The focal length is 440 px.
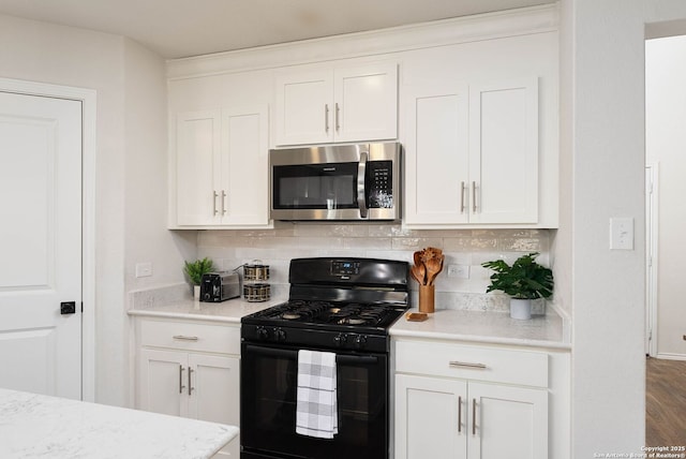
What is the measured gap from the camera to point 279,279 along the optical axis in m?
3.04

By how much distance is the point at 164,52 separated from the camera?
2.81 m

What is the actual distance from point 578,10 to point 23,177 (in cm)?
279

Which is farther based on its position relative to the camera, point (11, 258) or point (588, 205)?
point (11, 258)

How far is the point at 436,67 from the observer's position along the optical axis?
2400 mm

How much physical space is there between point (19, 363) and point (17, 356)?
0.12ft

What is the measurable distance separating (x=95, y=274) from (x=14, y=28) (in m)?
1.37

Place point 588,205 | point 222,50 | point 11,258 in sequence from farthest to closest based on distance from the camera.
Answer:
point 222,50, point 11,258, point 588,205

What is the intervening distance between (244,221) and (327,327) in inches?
38.0

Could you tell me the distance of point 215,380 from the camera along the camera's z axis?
8.02ft

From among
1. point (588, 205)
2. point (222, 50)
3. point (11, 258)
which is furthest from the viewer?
point (222, 50)

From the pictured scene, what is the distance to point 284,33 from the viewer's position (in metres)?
2.57

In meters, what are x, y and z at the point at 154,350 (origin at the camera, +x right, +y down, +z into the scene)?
(-1.10, 0.71, 2.59)

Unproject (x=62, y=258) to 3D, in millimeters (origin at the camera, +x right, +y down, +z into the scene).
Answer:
(-1548, 163, 2443)

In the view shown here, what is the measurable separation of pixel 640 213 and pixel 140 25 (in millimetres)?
2628

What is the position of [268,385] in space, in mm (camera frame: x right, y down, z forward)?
(-384, 803, 2279)

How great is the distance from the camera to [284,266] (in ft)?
9.95

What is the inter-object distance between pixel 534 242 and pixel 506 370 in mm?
864

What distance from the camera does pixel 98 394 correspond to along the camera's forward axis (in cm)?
252

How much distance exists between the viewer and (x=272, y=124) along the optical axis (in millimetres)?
2711

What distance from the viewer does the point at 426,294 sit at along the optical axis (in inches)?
98.0

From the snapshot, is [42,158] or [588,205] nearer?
[588,205]

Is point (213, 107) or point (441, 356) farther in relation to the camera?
point (213, 107)
